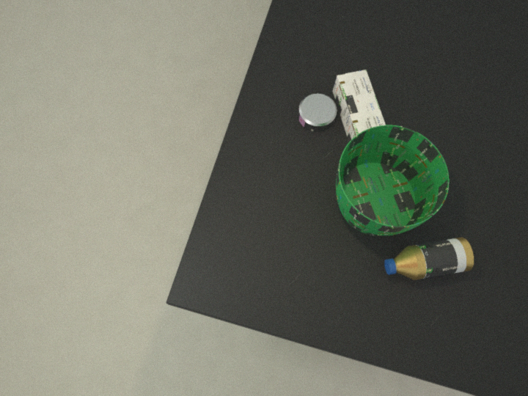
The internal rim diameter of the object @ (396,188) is 0.21 m.
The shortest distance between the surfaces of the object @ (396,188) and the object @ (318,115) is 0.10 m.
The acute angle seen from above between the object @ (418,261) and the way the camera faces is 77°.
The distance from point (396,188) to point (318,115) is 0.23 m.
